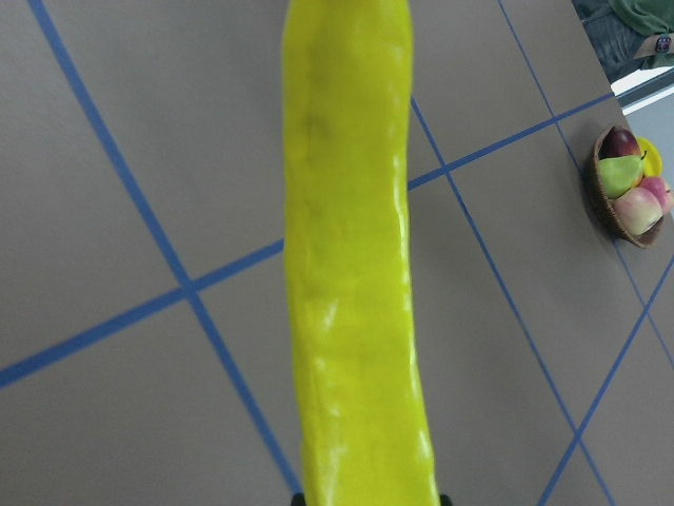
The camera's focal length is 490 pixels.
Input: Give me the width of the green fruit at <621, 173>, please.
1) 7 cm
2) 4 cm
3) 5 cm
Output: 1)
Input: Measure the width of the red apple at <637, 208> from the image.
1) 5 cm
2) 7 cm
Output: 2)
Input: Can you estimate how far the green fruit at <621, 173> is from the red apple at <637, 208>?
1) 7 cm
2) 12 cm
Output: 1)
